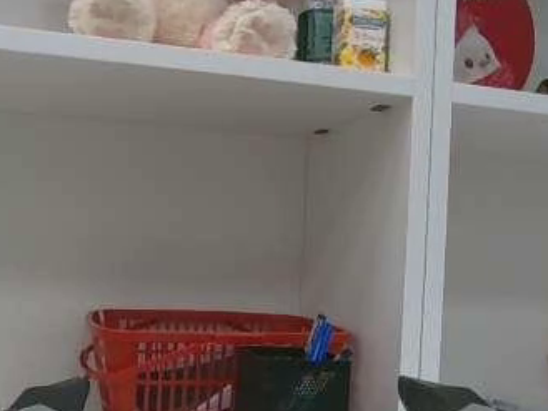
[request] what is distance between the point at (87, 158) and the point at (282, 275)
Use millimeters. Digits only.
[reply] 263
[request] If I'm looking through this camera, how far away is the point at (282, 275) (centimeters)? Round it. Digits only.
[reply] 78
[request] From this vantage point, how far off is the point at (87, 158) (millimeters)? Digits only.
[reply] 707
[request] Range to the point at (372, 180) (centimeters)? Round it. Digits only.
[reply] 64
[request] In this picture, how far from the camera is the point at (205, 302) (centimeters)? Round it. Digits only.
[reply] 74
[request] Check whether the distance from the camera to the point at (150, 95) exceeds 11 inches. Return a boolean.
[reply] true
